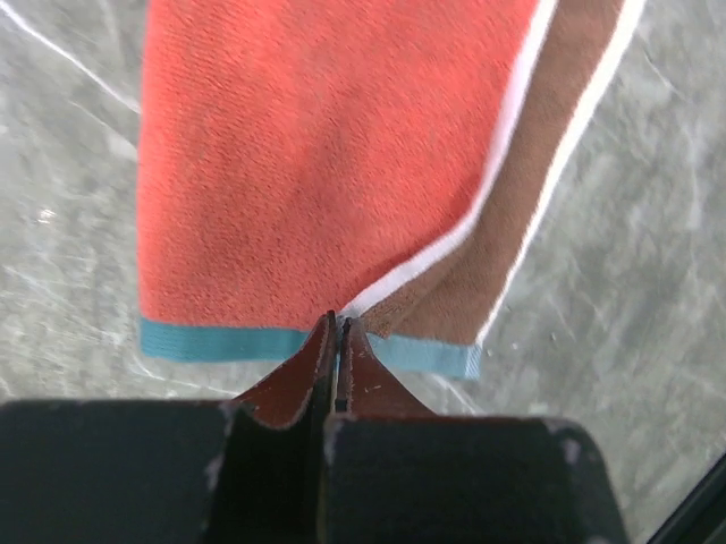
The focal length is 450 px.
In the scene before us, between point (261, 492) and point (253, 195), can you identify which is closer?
point (261, 492)

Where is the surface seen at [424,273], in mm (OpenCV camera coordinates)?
(22, 0, 155)

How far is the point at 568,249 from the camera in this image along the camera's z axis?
0.17 meters

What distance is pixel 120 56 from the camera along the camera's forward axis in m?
0.13

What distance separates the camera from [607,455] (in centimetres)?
20.5

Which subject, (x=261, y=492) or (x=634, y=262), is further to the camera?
(x=634, y=262)

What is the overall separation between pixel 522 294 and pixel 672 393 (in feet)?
0.30

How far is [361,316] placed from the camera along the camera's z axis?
154 millimetres

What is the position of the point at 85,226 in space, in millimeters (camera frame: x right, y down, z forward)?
(-93, -16, 148)

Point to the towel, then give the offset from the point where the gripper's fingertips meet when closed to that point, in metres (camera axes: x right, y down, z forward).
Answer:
(318,171), offset (-0.008, -0.051, -0.007)

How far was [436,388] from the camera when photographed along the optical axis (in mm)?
183

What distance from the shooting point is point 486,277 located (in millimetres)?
164

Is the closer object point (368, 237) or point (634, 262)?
point (368, 237)

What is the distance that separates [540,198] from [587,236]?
0.088 ft

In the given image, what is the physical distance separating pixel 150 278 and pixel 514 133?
130 millimetres

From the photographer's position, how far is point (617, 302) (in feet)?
0.58

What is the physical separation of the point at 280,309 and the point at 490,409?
10.1 centimetres

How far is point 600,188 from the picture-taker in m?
0.16
